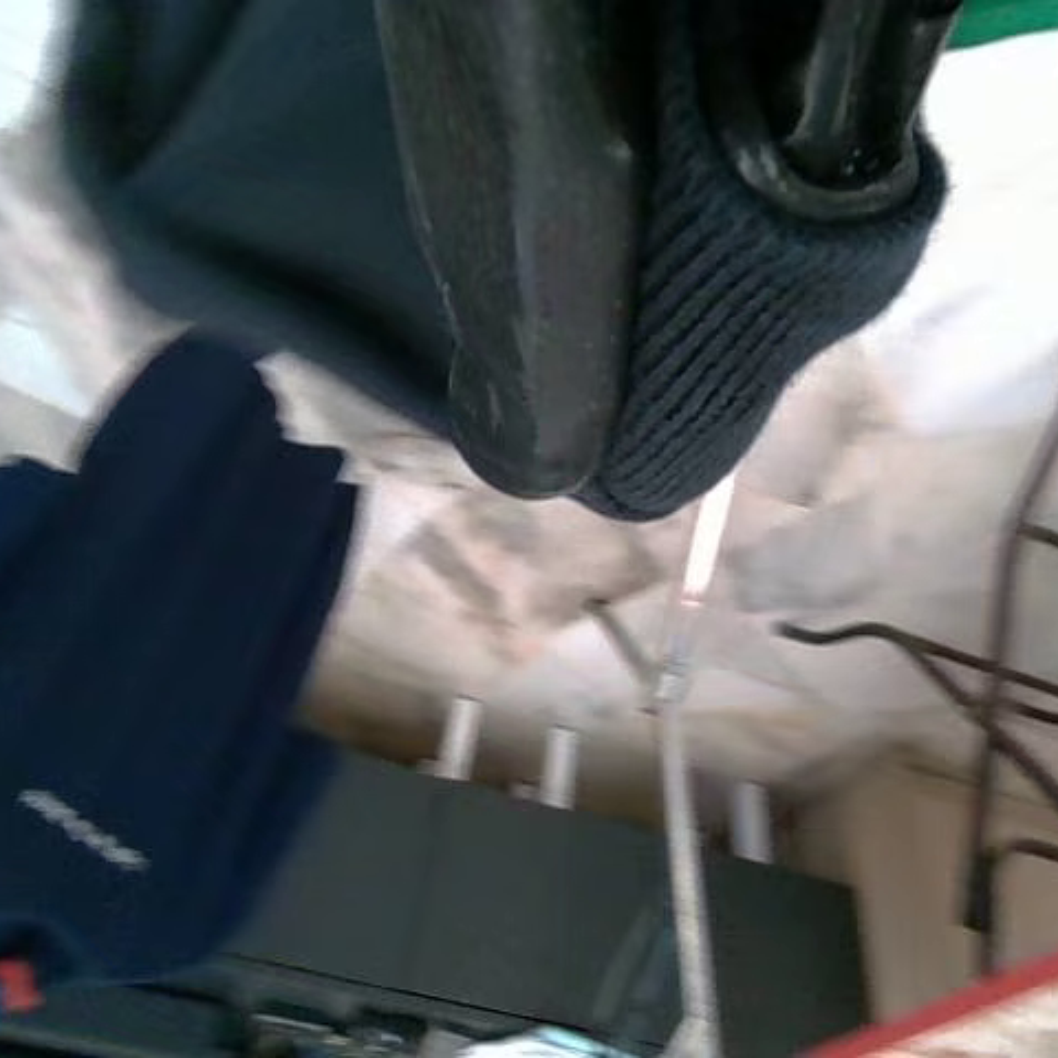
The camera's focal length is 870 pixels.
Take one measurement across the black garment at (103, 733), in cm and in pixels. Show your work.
Actual size: about 46.6 cm
Endpoints: (80, 976), (137, 377)
Size in pixels = sqrt((137 - 80)^2 + (976 - 377)^2) = 602 px
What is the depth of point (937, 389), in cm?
96.2
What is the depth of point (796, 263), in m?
0.068
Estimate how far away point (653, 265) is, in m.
0.071
